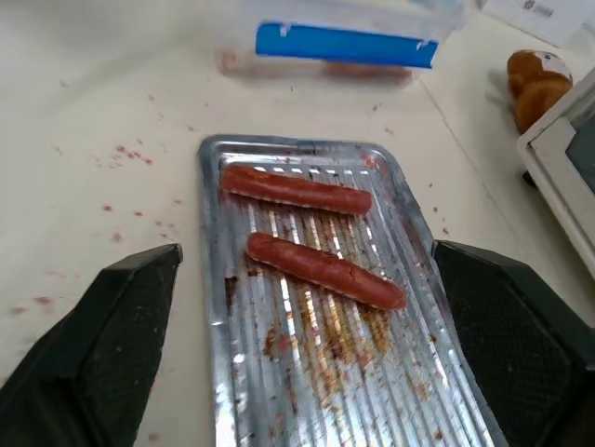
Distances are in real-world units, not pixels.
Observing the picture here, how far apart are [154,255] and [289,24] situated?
21.1cm

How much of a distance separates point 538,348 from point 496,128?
34.9 cm

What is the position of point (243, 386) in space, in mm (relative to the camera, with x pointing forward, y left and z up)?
(162, 22, -73)

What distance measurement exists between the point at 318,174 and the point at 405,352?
0.406 feet

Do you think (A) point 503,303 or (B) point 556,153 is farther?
(B) point 556,153

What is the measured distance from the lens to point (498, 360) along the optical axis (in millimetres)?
71

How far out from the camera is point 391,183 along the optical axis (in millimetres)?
257

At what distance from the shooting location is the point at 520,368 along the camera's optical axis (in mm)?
65

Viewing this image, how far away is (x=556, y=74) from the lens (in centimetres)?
34.6

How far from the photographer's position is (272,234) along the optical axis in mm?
215

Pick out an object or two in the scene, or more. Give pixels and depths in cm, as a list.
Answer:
- tray (408,391): 18.3 cm

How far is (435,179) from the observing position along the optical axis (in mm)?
287

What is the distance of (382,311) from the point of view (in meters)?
0.201

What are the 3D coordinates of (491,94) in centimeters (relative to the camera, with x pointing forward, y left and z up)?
(38.1, -21.1, 13.6)

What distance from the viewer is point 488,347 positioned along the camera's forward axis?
7.5cm

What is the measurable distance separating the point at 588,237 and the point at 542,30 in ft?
1.308

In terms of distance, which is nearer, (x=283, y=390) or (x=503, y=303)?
(x=503, y=303)

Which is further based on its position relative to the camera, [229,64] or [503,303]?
[229,64]
